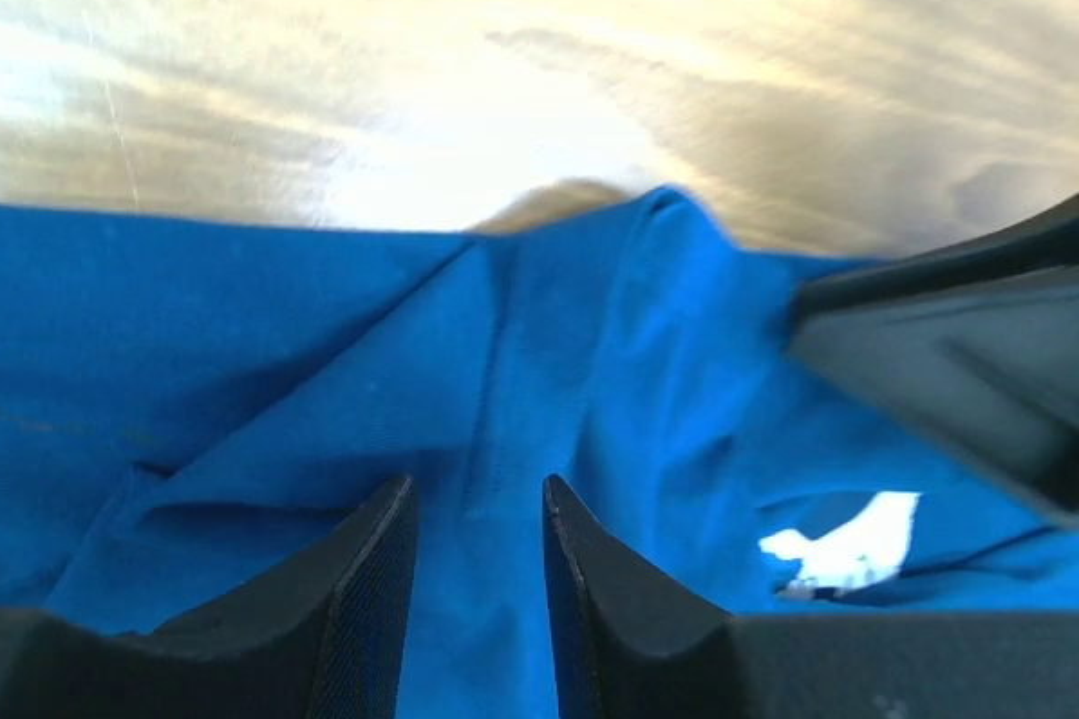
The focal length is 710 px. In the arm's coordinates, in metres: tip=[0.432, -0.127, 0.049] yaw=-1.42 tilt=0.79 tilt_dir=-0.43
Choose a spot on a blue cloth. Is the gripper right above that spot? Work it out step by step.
Blue cloth: pixel (136, 374)
Going straight down, the gripper lands at: (449, 471)
Offset right in the image ≈ -0.061 m
Offset up in the image ≈ 0.026 m
Image right, in the arm's axes = (cos(yaw), sin(yaw)) = (cos(-1.42), sin(-1.42)) = (0.150, -0.989)
Image up, in the arm's axes = (-sin(yaw), cos(yaw)) = (0.989, 0.150)
Move = offset right × image right + offset up × image up = -0.061 × (0.150, -0.989) + 0.026 × (0.989, 0.150) = (0.017, 0.064) m
New position = tip + move = (0.432, -0.127) + (0.017, 0.064) = (0.449, -0.063) m
Distance to move = √(0.017² + 0.064²) = 0.066 m
Lined up (within 0.02 m)? 0.066 ≥ 0.02, so no
